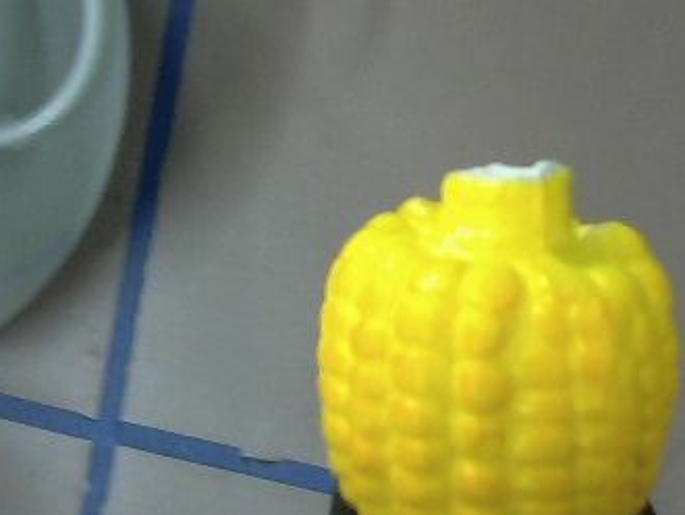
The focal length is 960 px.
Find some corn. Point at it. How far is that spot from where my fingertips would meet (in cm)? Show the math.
Where the fingertips would meet: pixel (482, 514), depth ≈ 16.0 cm
Corn: pixel (501, 349), depth ≈ 11.7 cm
Ahead = object depth - fingertip depth = 11.7 - 16.0 = -4.3 cm
Right of the fingertips ≈ -0.1 cm
Down from the fingertips ≈ -3.6 cm
Straight-line distance = √(ahead² + right² + down²) = √((-4.3)² + (-0.1)² + (-3.6)²) = 5.6 cm
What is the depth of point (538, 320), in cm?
11.8
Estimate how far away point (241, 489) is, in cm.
37.7
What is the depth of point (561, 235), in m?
0.126
